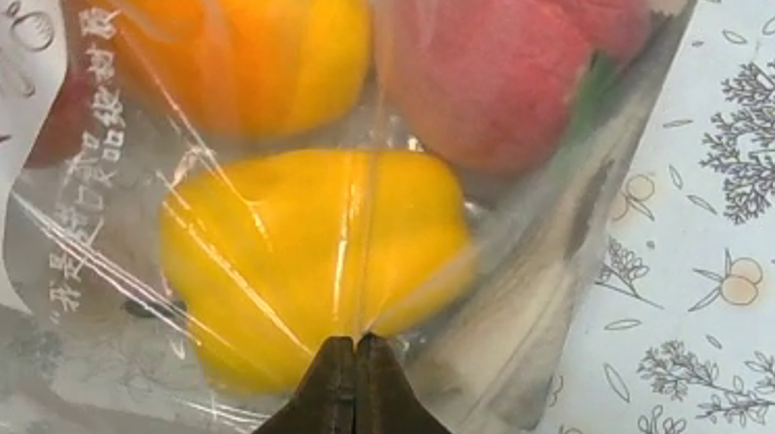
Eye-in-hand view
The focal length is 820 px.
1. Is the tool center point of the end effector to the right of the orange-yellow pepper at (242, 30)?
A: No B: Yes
B
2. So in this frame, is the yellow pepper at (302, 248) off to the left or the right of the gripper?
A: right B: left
B
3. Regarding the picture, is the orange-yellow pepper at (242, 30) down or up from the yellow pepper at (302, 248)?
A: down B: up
B
